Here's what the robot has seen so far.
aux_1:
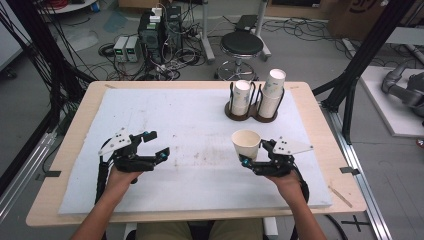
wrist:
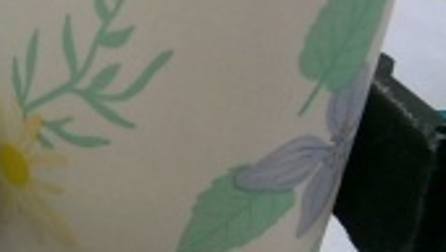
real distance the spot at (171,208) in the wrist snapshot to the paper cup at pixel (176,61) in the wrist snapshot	2 centimeters
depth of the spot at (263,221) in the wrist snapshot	8 centimeters
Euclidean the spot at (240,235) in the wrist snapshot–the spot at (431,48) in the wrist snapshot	35 centimeters
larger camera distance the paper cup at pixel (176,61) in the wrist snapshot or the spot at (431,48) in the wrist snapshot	The spot at (431,48) in the wrist snapshot
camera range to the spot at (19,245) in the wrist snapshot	8 centimeters
